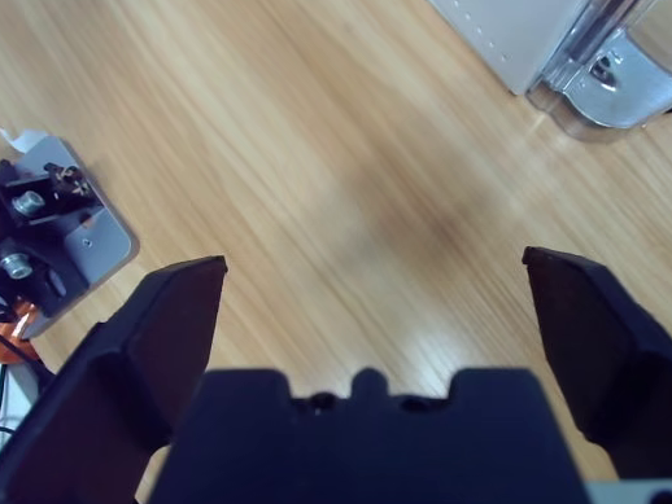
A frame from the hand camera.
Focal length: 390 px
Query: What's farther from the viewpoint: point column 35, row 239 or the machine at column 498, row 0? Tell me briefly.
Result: That would be point column 35, row 239.
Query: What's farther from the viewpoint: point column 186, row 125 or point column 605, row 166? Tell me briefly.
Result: That would be point column 186, row 125.
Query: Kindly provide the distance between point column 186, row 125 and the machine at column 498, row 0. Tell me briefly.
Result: Best guess: 21.8 cm.
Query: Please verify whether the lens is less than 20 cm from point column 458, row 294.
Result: no
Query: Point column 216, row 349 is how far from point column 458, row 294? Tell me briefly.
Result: About 17.1 cm apart.
